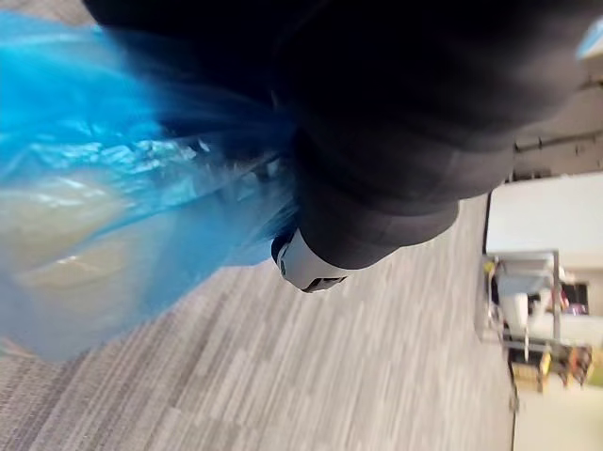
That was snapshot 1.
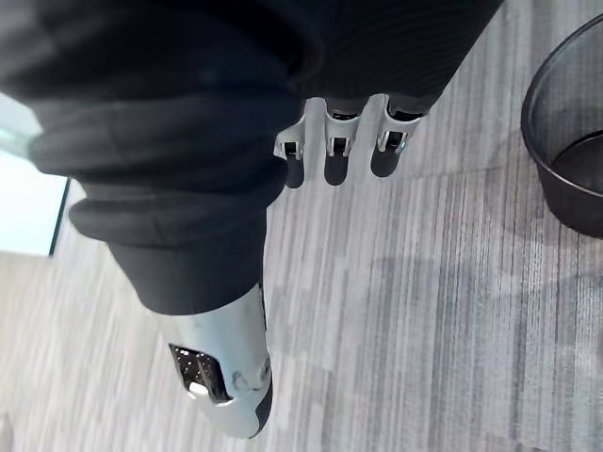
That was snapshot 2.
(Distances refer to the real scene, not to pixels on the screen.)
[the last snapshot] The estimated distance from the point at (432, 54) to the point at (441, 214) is 55.5 centimetres.
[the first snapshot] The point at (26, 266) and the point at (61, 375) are 49.5 centimetres apart.
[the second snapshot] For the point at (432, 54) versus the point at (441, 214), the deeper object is the point at (441, 214).
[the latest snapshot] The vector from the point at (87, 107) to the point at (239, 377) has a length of 6.5 centimetres.
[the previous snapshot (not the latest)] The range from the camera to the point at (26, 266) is 9.2 centimetres.
